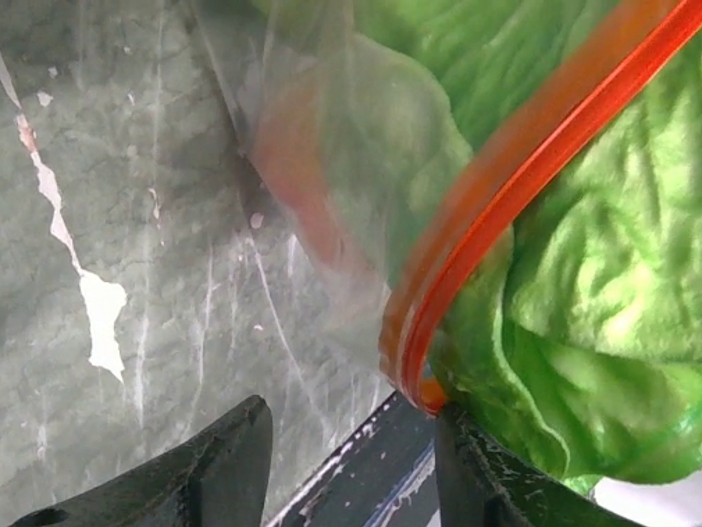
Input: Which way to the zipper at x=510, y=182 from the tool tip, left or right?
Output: right
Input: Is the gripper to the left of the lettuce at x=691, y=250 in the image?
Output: Yes.
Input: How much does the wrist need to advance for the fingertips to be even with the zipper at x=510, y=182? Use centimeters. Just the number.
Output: 1.2
